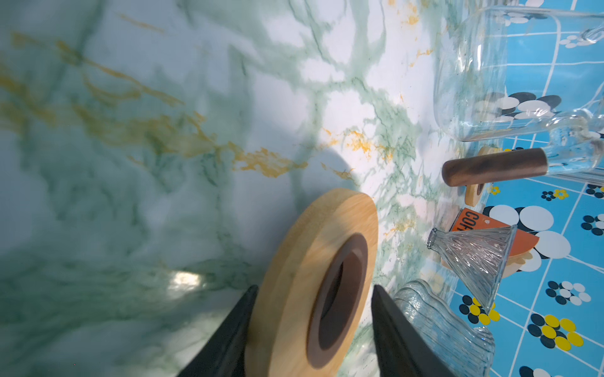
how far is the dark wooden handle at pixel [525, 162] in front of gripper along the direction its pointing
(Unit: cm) That'd be 8 cm.
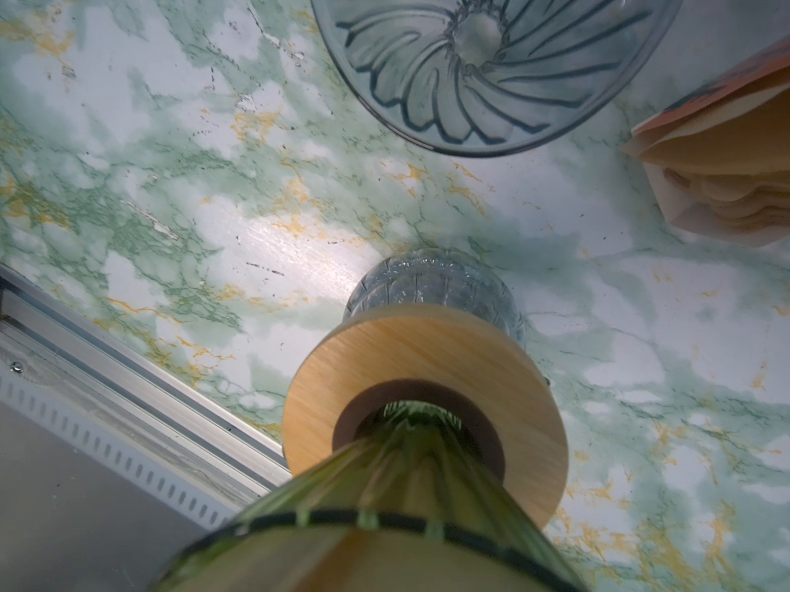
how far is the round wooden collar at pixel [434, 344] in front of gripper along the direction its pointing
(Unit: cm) That'd be 2 cm.
